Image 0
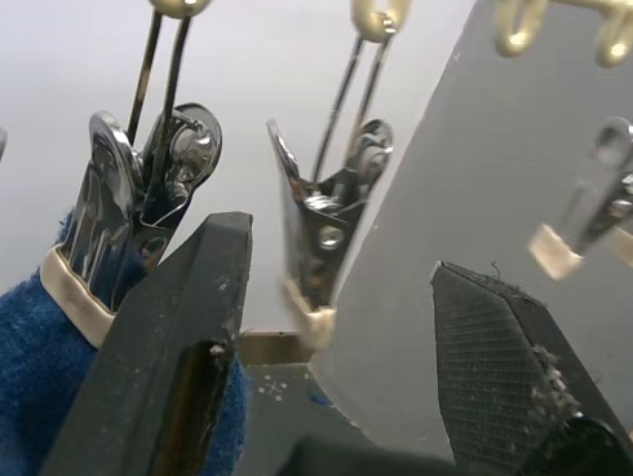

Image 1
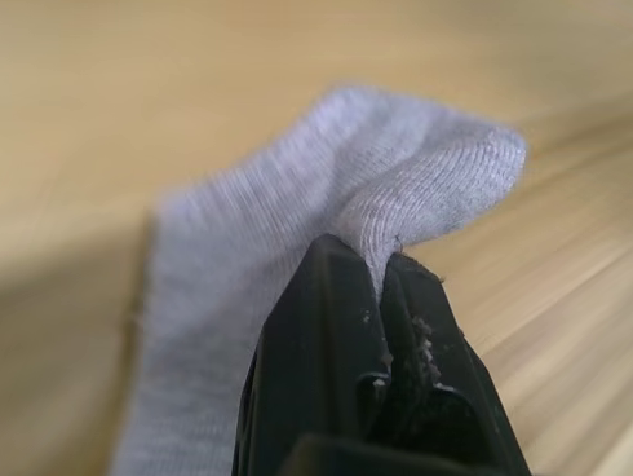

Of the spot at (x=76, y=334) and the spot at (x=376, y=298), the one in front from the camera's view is the spot at (x=376, y=298).
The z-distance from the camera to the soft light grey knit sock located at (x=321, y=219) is 10.9 centimetres.
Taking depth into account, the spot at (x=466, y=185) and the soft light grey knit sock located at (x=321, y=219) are 3.1 centimetres apart.
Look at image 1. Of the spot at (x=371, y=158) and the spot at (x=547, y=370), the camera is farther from the spot at (x=547, y=370).
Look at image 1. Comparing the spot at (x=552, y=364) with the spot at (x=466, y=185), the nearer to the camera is the spot at (x=466, y=185).
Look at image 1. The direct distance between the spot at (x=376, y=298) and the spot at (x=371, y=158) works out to 5.3 centimetres.
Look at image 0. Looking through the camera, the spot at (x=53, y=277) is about 12.8 centimetres away.
